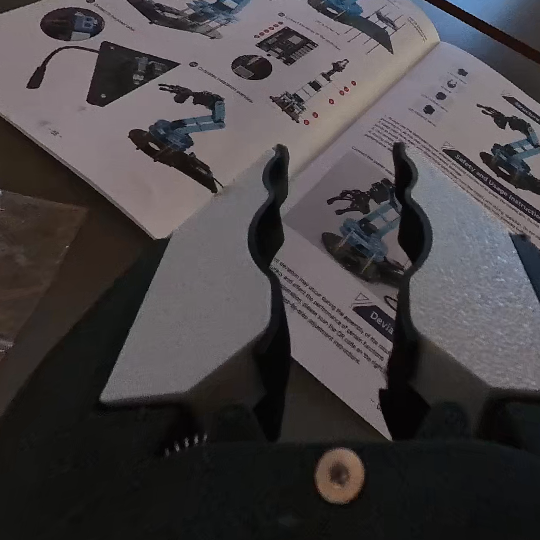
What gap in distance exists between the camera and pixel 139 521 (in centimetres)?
5.7

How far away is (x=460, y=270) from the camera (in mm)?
80

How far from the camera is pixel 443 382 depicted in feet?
0.226

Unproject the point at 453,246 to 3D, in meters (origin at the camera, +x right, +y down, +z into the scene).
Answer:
(0.041, -0.005, 0.085)

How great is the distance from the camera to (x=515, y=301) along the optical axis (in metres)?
0.073

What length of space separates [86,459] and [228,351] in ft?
0.073

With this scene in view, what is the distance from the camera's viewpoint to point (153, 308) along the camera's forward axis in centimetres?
8.5

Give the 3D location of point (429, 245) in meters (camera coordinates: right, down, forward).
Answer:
(0.036, -0.005, 0.086)

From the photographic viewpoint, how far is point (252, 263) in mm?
90

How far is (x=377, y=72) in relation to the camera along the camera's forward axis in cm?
27.4

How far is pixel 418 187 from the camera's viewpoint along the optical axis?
0.102 metres

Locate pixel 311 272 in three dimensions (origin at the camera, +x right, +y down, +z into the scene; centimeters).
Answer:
(2.4, 0.0, 21.6)

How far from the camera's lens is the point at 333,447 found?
58mm
